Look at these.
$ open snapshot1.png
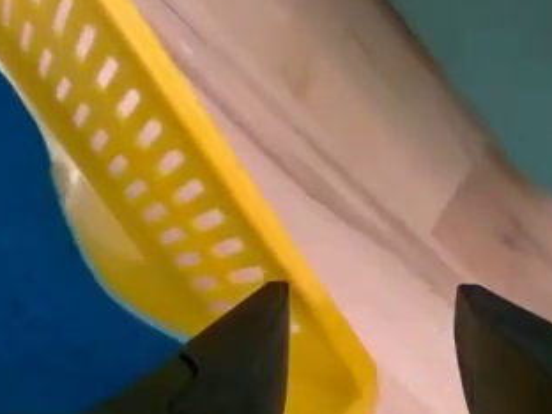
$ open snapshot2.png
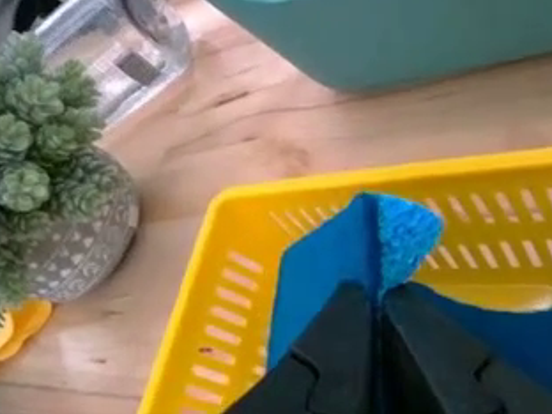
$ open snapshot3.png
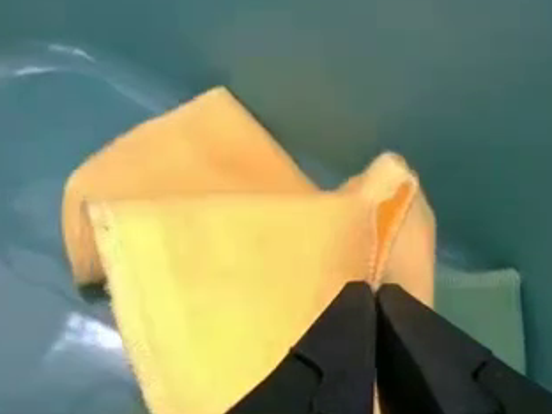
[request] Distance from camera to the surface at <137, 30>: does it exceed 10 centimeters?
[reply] Yes.
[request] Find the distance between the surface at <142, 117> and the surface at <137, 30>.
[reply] Approximately 3.5 centimeters.
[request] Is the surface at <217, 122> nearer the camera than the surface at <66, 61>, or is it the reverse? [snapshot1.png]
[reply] The surface at <66, 61>.
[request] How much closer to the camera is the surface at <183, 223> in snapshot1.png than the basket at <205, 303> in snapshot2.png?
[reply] 7.1 centimeters.
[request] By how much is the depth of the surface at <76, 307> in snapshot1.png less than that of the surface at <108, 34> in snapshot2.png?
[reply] 22.7 centimeters.
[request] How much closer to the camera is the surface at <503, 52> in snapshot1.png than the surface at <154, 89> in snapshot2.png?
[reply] 23.1 centimeters.
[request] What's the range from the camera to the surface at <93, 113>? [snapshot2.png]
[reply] Approximately 29.6 centimeters.
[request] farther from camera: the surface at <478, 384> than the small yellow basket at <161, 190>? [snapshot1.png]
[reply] No.
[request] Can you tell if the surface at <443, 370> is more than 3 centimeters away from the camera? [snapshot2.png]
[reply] Yes.
